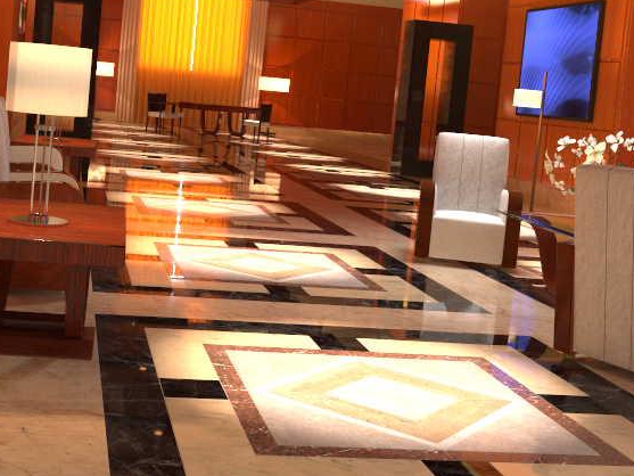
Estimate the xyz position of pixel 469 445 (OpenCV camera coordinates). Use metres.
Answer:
(0.52, 0.72, 3.65)

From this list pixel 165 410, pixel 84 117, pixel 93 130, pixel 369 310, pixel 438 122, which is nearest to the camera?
pixel 165 410

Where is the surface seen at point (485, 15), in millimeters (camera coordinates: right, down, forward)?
(3035, -4016, 18240)

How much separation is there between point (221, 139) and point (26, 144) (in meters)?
13.7

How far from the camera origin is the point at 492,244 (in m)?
7.52

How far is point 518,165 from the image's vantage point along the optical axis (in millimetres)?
14066

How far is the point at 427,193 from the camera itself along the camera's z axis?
753cm

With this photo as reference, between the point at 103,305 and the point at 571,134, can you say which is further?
the point at 571,134

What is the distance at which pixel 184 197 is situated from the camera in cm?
1026

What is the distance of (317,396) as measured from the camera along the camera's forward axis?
400cm

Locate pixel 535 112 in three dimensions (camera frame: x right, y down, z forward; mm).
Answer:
(2875, -1670, 13519)

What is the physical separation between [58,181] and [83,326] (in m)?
1.09

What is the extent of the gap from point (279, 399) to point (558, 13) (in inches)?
404

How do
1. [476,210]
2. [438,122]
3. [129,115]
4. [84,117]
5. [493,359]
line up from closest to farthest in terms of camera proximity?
[493,359], [476,210], [84,117], [438,122], [129,115]

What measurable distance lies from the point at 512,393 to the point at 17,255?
83.4 inches

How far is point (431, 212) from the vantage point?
753 cm

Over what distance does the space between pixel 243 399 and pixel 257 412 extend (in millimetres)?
155

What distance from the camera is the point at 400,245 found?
8.40 metres

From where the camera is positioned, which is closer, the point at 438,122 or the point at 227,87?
the point at 438,122

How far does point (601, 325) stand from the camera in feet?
15.9

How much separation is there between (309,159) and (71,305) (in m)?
14.1

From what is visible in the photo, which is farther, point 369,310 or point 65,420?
point 369,310

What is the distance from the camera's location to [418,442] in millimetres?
3619
